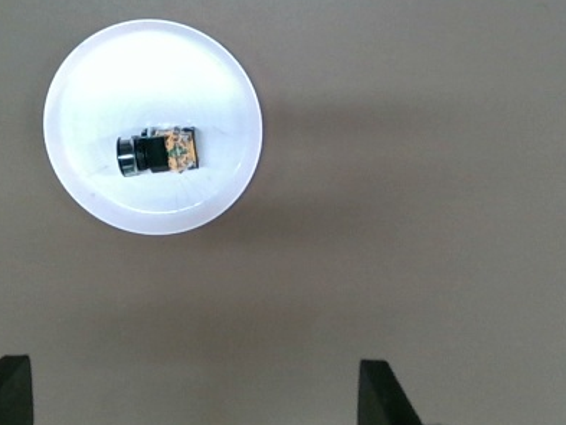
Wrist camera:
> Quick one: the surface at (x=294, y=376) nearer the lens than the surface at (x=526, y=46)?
nope
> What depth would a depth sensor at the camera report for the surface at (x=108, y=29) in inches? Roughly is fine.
17 inches
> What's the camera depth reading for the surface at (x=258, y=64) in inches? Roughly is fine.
18 inches
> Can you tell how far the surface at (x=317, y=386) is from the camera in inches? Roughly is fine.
22 inches
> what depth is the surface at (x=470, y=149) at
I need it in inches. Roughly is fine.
20 inches
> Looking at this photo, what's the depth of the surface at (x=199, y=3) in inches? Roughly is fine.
18 inches
